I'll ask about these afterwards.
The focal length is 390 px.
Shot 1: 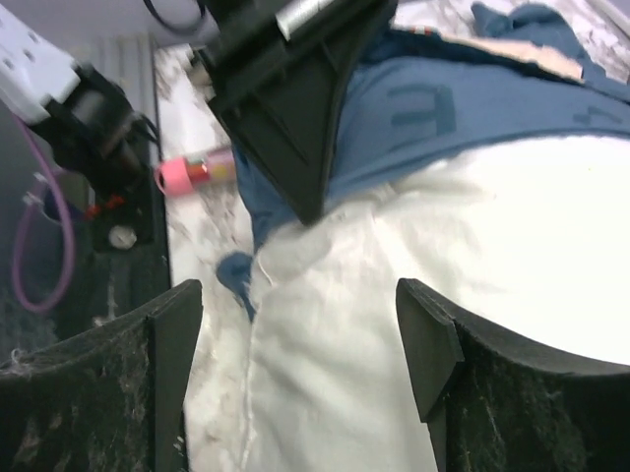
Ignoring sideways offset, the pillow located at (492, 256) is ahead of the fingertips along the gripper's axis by 1.2 in.
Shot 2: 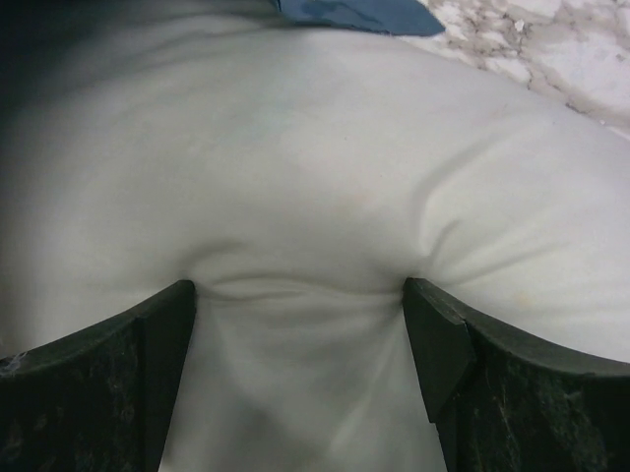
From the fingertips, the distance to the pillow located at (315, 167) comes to 1.8 in.
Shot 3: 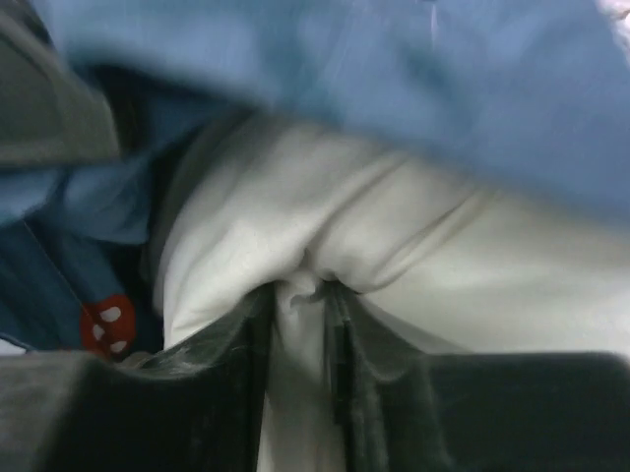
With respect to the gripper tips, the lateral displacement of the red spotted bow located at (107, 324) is 3.3 in to the left.
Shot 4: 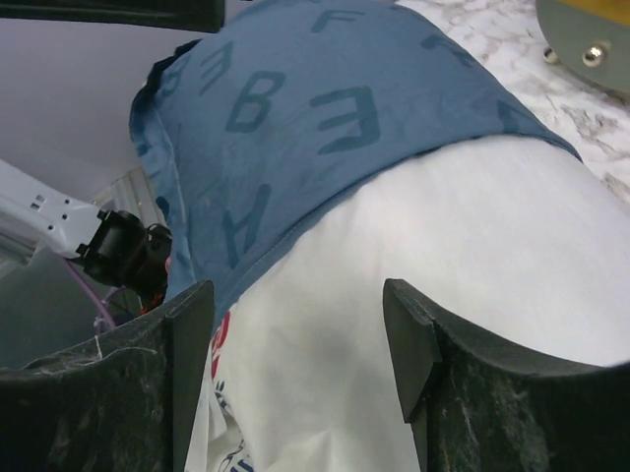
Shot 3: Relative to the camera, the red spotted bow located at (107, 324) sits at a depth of 6.6 in.
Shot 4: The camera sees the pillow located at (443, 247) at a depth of 7.5 in.
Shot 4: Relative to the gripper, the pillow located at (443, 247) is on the right.
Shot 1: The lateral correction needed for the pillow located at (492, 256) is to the right.
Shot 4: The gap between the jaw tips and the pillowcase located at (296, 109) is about 6.1 in.
